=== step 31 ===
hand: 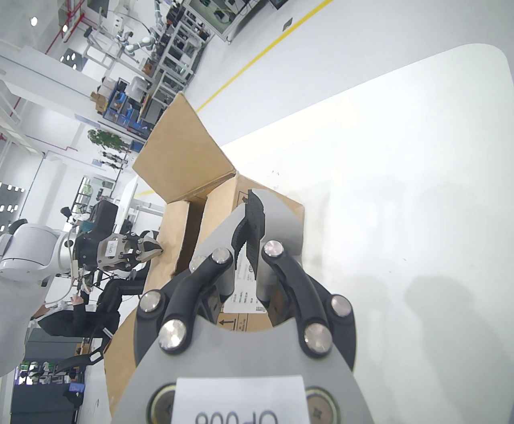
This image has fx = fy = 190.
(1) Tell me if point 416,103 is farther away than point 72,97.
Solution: No.
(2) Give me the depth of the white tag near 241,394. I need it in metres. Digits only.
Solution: 0.04
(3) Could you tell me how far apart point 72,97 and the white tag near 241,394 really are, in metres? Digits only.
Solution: 5.90
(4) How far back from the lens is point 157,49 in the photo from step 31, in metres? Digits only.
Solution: 3.57
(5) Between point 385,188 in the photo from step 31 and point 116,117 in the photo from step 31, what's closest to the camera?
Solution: point 385,188 in the photo from step 31
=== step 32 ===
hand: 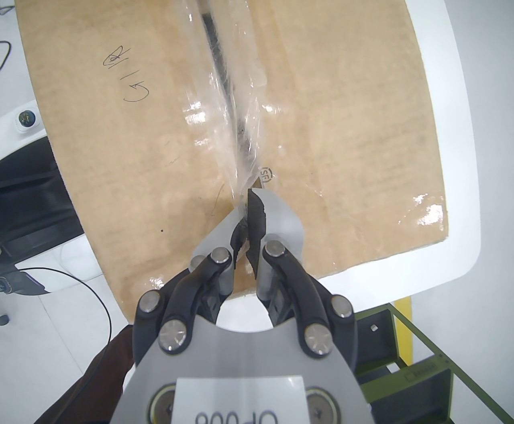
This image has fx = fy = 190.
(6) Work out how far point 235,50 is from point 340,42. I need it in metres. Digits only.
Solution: 0.07
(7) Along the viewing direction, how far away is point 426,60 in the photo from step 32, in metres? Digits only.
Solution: 0.26
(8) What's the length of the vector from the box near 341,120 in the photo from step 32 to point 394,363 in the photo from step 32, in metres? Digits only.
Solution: 1.40
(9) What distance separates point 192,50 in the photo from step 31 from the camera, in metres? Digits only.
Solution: 3.92
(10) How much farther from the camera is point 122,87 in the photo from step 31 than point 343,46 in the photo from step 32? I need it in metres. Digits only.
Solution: 3.97
